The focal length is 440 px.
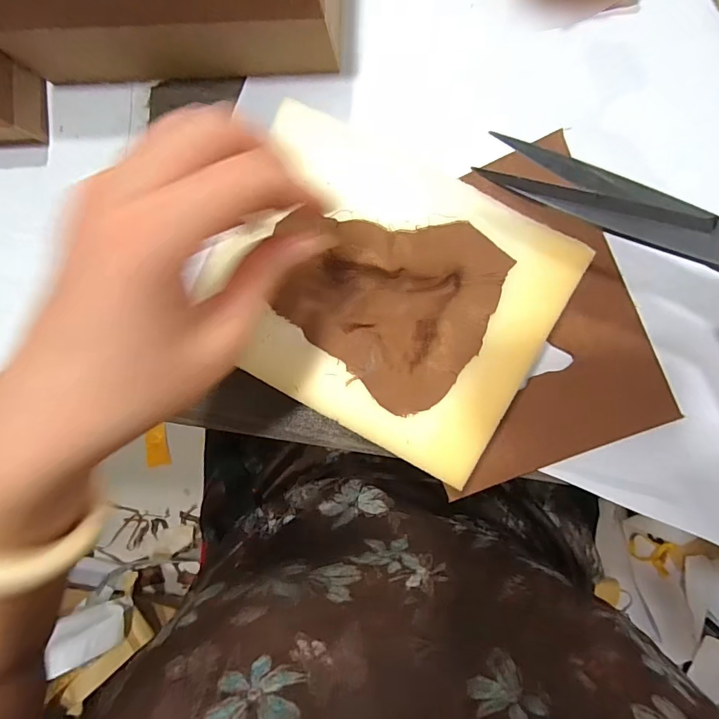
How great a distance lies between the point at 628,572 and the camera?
3.246 feet

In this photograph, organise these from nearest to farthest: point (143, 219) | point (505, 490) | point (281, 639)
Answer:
point (143, 219) → point (281, 639) → point (505, 490)

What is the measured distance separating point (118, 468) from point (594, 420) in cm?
119.1

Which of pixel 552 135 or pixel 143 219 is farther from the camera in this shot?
pixel 552 135

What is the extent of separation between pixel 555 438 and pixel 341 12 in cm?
30.2

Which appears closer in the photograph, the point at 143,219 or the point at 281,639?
the point at 143,219

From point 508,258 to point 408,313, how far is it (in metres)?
0.063

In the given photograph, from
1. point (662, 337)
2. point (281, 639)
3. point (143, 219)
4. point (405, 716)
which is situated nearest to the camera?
point (143, 219)

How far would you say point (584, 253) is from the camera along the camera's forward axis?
231mm

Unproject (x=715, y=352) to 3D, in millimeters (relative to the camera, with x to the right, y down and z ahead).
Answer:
(213, -4, 267)

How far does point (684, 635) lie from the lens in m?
0.967

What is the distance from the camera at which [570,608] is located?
0.211 m

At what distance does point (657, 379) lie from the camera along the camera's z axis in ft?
0.885

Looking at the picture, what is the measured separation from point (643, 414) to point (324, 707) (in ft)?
0.775

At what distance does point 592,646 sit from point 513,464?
10.7cm

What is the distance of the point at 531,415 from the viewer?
0.932 ft

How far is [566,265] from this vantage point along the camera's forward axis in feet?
0.760

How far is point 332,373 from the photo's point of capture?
0.837 feet

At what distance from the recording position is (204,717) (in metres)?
0.160

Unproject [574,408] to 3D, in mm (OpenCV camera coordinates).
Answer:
(136, 31, 281)

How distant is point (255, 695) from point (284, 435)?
0.532ft

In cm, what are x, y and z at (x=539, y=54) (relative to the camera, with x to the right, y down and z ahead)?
(11.1, -18.8, 27.4)

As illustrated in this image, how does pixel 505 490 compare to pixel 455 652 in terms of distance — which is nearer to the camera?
pixel 455 652
